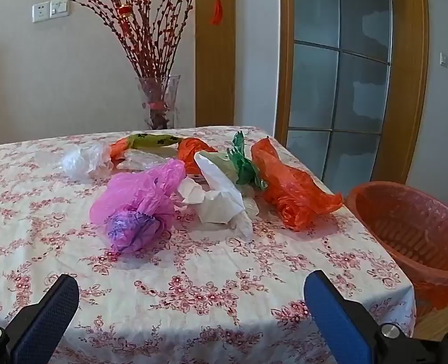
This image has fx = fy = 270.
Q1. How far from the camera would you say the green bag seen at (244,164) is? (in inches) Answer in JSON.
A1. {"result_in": 13.2}

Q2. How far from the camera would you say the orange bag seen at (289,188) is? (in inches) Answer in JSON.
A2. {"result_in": 12.5}

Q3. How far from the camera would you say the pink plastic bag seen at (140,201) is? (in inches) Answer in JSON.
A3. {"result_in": 10.5}

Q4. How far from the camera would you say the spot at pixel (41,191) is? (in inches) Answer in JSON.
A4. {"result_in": 14.6}

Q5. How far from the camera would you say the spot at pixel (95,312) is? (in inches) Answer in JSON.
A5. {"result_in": 7.6}

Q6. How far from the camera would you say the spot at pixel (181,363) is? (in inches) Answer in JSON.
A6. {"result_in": 8.3}

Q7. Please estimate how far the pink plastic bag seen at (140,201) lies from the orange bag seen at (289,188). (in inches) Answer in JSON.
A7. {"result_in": 6.7}

